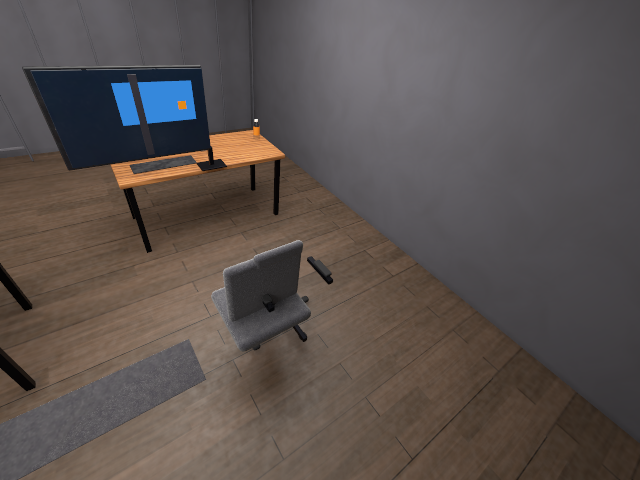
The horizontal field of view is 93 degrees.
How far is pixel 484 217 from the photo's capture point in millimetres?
2424

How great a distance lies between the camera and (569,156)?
6.137 feet

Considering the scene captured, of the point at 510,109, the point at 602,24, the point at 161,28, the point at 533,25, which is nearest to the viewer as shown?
the point at 602,24

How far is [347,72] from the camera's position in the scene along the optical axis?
3.145 metres

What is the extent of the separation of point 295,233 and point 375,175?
1057mm

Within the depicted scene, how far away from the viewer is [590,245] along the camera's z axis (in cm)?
191.9

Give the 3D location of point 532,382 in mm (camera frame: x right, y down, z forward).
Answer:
(1580, 1059, 2270)

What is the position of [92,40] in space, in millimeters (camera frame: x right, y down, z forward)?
(-2670, -2342, 3585)

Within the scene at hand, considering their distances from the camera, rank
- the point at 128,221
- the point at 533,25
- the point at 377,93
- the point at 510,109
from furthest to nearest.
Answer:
the point at 128,221, the point at 377,93, the point at 510,109, the point at 533,25

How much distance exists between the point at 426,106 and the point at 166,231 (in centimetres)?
268.5

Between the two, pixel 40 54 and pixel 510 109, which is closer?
pixel 510 109

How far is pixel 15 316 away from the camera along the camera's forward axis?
86.18 inches

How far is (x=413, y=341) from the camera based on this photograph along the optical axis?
2420 mm

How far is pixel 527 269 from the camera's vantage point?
7.465 feet

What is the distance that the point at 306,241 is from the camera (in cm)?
319.9

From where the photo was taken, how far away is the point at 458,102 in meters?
2.318

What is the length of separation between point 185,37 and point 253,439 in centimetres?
472.1

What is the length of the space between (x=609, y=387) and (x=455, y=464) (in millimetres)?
1235

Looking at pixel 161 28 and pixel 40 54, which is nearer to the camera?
pixel 40 54

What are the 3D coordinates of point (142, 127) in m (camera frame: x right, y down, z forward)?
(-1.264, -0.801, 2.174)

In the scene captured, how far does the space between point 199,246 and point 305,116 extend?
7.166 ft

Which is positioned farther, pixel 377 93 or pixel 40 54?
pixel 40 54

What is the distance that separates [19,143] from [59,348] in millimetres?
3193
